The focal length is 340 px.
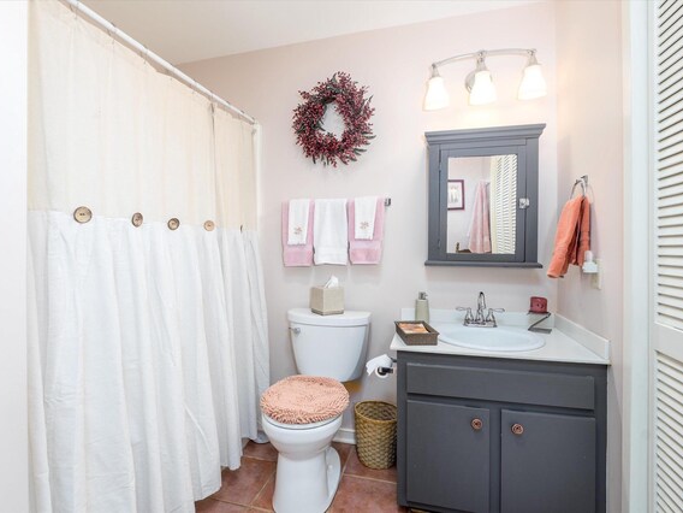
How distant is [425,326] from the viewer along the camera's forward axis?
1.63 m

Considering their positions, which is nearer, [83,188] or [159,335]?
[83,188]

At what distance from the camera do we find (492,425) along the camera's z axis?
1382 mm

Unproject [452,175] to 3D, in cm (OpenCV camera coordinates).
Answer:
(58, -42, 181)

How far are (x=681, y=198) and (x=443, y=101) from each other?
1078 mm

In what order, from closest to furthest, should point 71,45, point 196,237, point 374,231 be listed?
point 71,45 < point 196,237 < point 374,231

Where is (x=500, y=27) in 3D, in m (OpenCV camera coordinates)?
(0.83, -1.19, 1.80)

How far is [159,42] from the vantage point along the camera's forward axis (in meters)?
2.05

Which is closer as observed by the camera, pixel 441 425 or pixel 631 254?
pixel 631 254

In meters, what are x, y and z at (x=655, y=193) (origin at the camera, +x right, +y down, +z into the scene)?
(0.95, -0.19, 1.05)

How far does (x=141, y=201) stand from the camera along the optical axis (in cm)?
128

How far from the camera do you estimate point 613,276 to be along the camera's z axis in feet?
4.04

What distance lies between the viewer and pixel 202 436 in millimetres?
1448

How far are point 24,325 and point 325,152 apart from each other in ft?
5.11

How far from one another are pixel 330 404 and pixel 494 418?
26.4 inches

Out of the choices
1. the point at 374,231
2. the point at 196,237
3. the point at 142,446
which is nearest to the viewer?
the point at 142,446

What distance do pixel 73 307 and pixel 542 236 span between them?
1998 mm

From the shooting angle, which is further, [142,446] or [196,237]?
[196,237]

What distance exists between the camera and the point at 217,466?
1.50 metres

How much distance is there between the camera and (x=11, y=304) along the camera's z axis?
84 cm

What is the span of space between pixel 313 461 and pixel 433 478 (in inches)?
20.3

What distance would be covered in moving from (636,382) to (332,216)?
148 centimetres

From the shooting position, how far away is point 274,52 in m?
2.13
